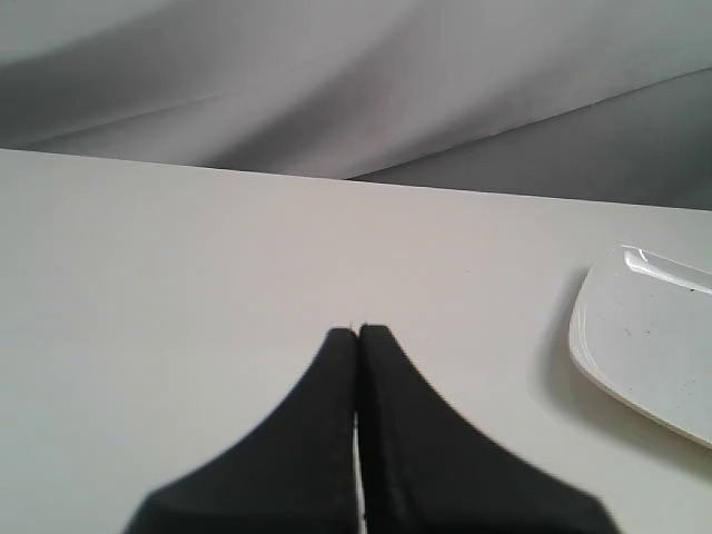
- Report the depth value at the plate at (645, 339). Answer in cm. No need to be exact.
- 45 cm
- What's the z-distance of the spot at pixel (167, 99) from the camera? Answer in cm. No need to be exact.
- 66 cm
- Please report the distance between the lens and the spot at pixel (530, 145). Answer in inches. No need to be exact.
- 30 in
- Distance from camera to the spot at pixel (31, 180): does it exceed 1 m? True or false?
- false
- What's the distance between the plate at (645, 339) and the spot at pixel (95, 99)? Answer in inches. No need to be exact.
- 25 in
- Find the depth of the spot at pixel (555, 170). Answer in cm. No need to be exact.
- 79 cm
